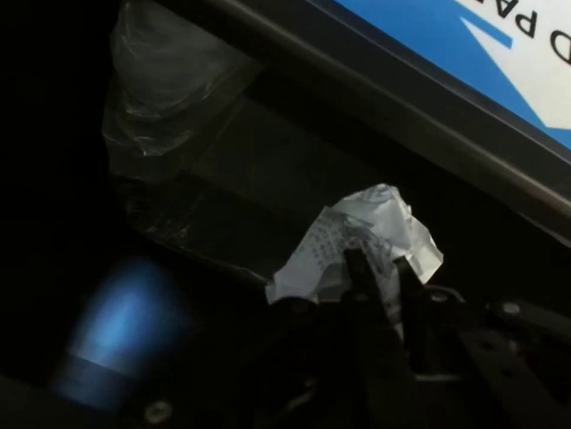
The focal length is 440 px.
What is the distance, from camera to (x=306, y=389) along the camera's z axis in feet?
0.396

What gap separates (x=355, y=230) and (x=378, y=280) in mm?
20

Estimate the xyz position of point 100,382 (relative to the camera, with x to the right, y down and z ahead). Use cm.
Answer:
(-24.8, 22.6, 59.0)

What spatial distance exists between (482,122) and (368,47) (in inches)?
2.09

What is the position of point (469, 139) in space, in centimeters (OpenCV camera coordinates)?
(6.9, -2.8, 16.3)

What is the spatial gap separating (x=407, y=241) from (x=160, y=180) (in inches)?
10.37

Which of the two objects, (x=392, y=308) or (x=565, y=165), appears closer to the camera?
(x=392, y=308)

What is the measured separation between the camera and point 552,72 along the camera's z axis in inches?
7.60

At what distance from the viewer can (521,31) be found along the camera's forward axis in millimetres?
194

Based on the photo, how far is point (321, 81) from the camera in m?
0.158

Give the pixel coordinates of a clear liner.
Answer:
(168, 78)

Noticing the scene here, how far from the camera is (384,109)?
0.523ft

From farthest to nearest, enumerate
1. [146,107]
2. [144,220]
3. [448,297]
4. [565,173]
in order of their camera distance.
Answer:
[144,220] > [146,107] > [565,173] > [448,297]

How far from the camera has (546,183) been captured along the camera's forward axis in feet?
0.561

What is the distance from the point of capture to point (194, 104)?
0.267m

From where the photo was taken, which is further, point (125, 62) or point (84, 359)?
point (84, 359)

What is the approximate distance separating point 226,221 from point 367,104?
369mm

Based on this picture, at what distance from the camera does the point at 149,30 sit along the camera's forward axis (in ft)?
0.636
